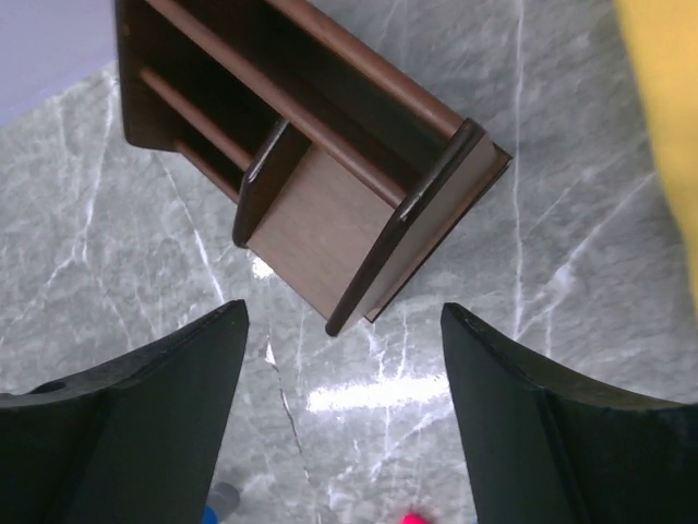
1. Work out how far pixel (145, 394) is from the camera's viewpoint.
Options: 16.5 cm | 8.2 cm | 33.1 cm | 4.1 cm
8.2 cm
2. Work out how far pixel (46, 390) is from the camera's viewpoint.
Options: 7.5 cm | 23.3 cm | 10.9 cm | 16.0 cm
7.5 cm
3. Work out how far pixel (387, 445) is from the camera's viewpoint.
Options: 22.0 cm | 33.4 cm
33.4 cm
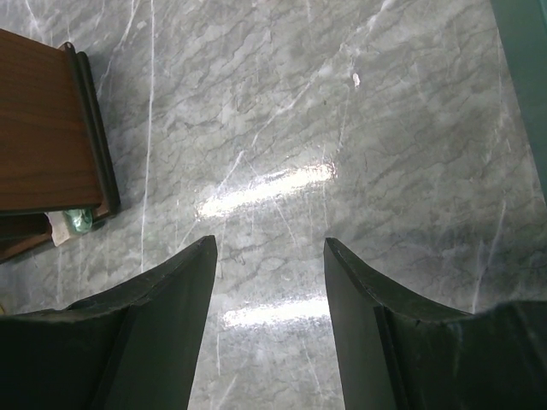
4. Work out how far pixel (317, 190) is from the camera's viewpoint.
Options: 20.2 cm | 36.8 cm
20.2 cm
5. Work out how far pixel (215, 122) is from the camera's viewpoint.
Options: 12.4 cm | 23.1 cm
23.1 cm
6. Work out how far pixel (182, 395) is from the camera's viewpoint.
Options: 10.1 cm | 18.7 cm
10.1 cm
